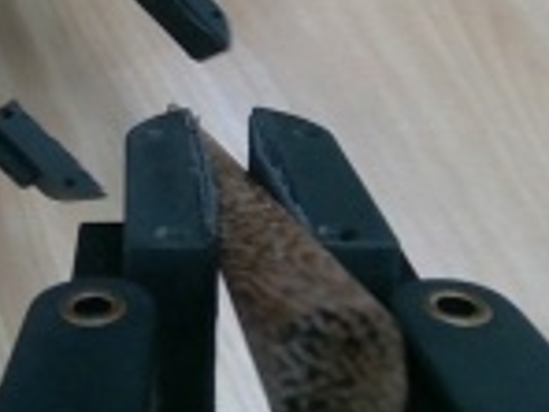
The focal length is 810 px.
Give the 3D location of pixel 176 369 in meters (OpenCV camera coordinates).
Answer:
(-0.010, 0.016, 0.082)

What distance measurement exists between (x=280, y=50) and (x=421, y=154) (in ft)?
0.247

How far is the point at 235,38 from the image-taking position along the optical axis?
355 mm

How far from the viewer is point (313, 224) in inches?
3.37

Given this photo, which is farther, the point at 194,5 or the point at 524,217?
the point at 524,217

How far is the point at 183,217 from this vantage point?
8.4 cm

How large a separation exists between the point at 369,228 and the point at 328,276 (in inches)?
0.41

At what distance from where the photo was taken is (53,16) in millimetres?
354

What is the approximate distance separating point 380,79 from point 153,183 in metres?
0.272

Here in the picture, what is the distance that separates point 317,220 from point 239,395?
21.5cm

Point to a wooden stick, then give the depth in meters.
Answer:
(302,309), 0.073 meters

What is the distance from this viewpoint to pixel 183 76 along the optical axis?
0.345 meters

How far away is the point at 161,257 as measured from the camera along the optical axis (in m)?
0.079

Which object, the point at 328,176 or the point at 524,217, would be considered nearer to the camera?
the point at 328,176

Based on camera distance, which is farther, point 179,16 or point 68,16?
point 68,16

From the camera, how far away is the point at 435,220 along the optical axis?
32.4 centimetres

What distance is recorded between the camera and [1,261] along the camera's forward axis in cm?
30.3

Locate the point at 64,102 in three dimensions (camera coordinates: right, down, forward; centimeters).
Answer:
(-9.0, -4.4, 33.5)
